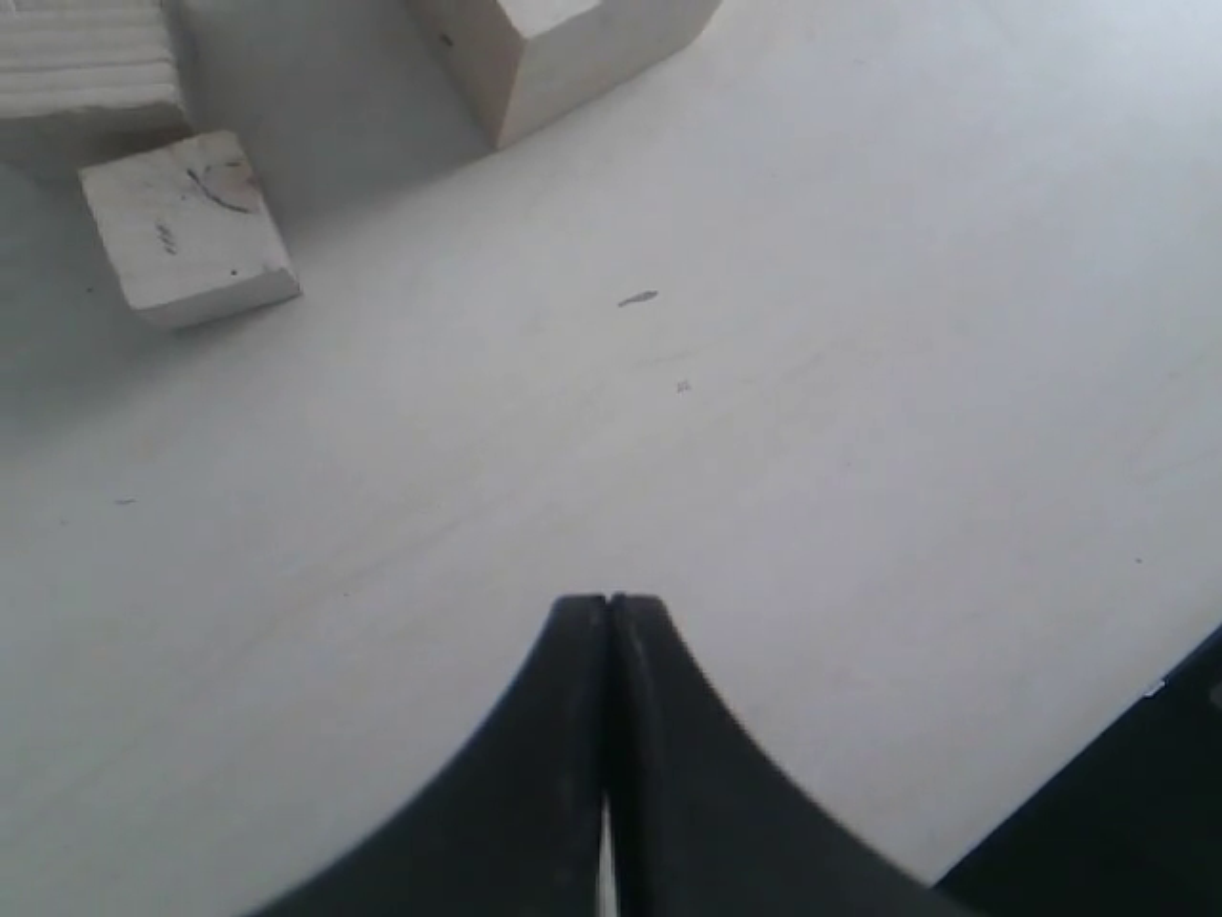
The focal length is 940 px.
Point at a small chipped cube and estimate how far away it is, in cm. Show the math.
Position in the image: (188, 224)
Edges: (156, 150), (221, 316)
Size in the image = √((221 − 156)² + (316 − 150)²) = 178 px
Actual size ≈ 4.7 cm
Distance from the camera = focal length × actual size / size in the image = 940 × 4.7 / 178 = 24.8 cm
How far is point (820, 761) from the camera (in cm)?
31.1
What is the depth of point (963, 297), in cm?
33.1
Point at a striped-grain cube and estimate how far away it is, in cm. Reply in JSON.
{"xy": [86, 79], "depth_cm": 23.2}
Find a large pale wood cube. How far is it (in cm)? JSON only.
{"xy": [575, 46], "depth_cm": 24.8}
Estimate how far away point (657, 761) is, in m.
0.079
